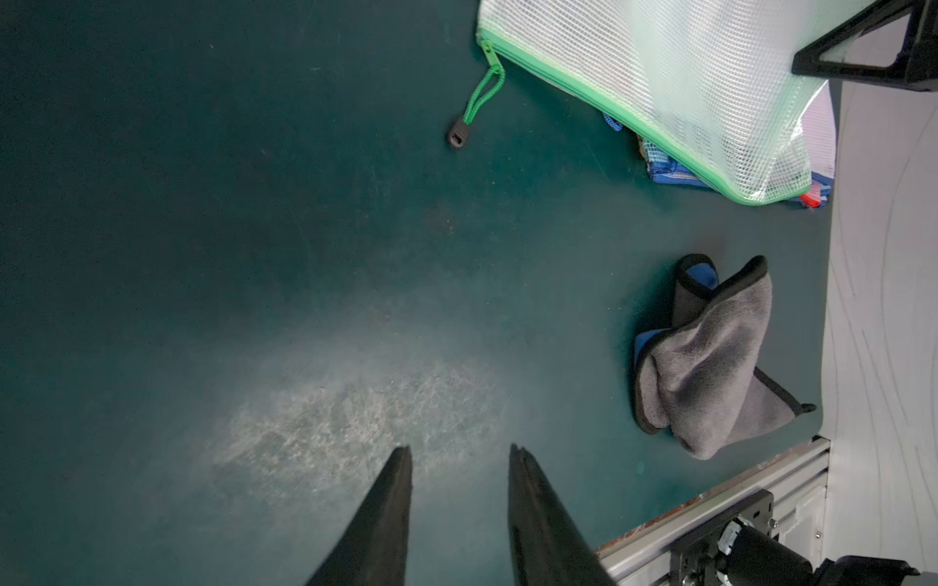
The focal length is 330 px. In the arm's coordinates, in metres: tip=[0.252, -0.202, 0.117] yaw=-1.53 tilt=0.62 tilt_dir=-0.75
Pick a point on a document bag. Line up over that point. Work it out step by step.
Document bag: pixel (685, 91)
Where the gripper would land: (382, 372)
Offset right in the picture ≈ 0.237 m
Offset up in the picture ≈ 0.189 m
Picture right, in the arm's axes = (cos(yaw), sin(yaw)) = (cos(-1.53), sin(-1.53)) = (0.041, -0.999)
Picture up, in the arm's axes = (-sin(yaw), cos(yaw)) = (0.999, 0.041)
Move = offset right · picture right + offset up · picture up = 0.237 · (0.041, -0.999) + 0.189 · (0.999, 0.041) = (0.199, -0.229) m
Target = tip + move = (0.252, -0.202) + (0.199, -0.229) = (0.451, -0.431) m
Distance to move = √(0.199² + (-0.229)²) = 0.303 m
Lined up to begin with (within 0.02 m)? 0.303 ≥ 0.02, so no
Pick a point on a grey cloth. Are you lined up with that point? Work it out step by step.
Grey cloth: pixel (711, 364)
Where the gripper would land: (382, 372)
Offset right in the picture ≈ 0.273 m
Offset up in the picture ≈ -0.021 m (measured in the arm's xy plane; from this camera angle, the point appears above the landing spot)
Picture right, in the arm's axes = (cos(yaw), sin(yaw)) = (cos(-1.53), sin(-1.53)) = (0.041, -0.999)
Picture up, in the arm's axes = (-sin(yaw), cos(yaw)) = (0.999, 0.041)
Move = offset right · picture right + offset up · picture up = 0.273 · (0.041, -0.999) + (-0.021) · (0.999, 0.041) = (-0.010, -0.274) m
Target = tip + move = (0.252, -0.202) + (-0.010, -0.274) = (0.242, -0.476) m
Distance to move = √((-0.010)² + (-0.274)²) = 0.274 m
Lined up (within 0.02 m)? 0.274 ≥ 0.02, so no
